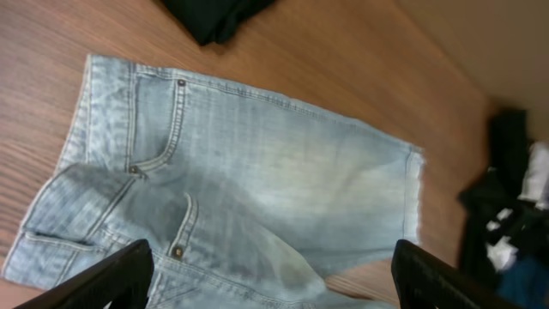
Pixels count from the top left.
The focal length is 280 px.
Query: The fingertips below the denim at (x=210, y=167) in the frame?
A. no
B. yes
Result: B.
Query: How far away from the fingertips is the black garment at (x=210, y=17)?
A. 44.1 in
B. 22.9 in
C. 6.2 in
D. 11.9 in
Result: D.
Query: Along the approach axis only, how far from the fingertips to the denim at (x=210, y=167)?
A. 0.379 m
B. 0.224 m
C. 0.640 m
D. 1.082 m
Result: B.
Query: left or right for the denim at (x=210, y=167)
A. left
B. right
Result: A.
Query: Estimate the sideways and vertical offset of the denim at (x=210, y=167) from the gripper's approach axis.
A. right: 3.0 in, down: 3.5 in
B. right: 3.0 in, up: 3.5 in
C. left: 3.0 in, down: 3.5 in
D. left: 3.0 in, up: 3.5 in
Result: C.
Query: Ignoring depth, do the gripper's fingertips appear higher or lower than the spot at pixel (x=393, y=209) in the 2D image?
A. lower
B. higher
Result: A.
